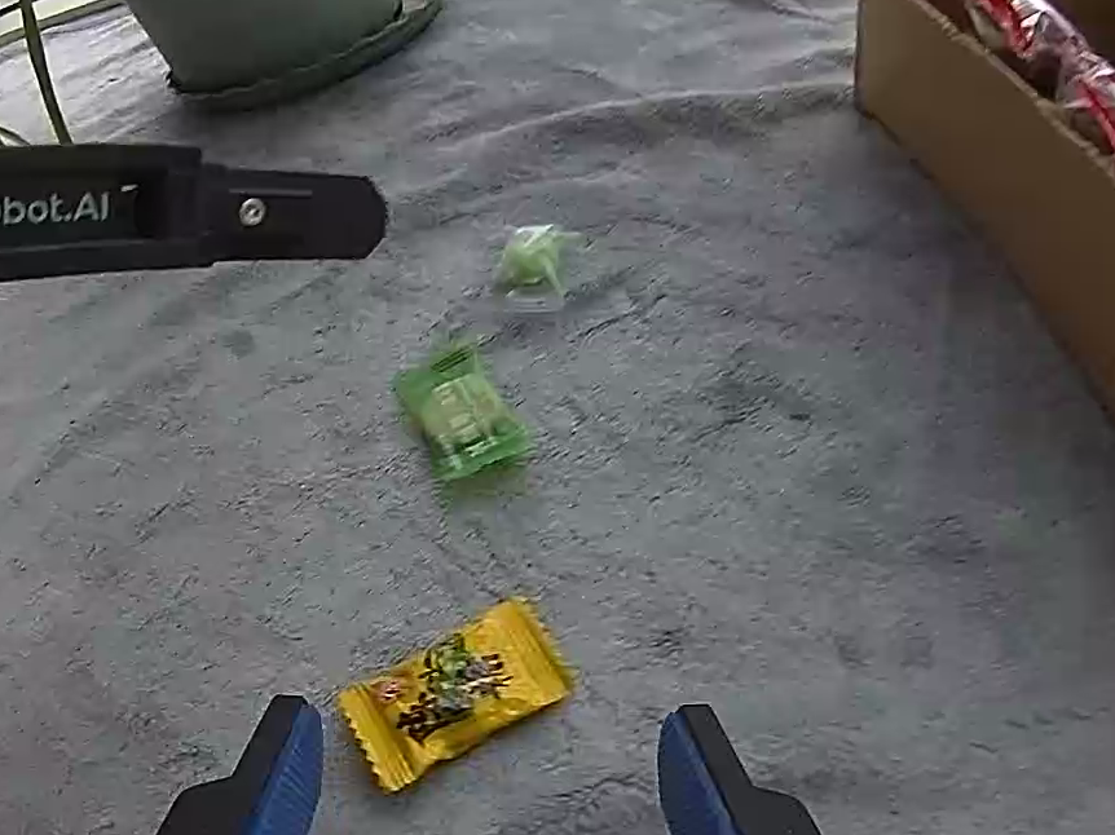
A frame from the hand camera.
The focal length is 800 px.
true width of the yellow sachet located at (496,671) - 2 cm
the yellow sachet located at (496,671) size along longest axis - 5 cm
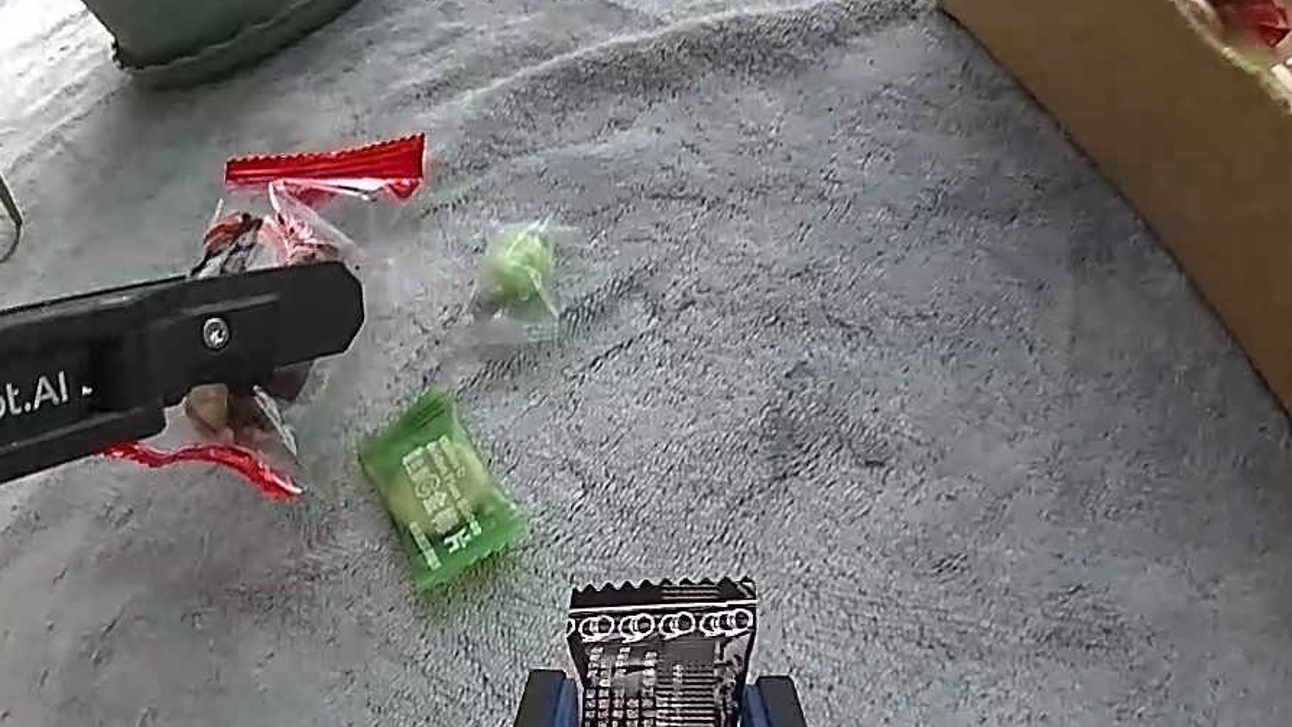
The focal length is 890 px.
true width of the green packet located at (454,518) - 2 cm
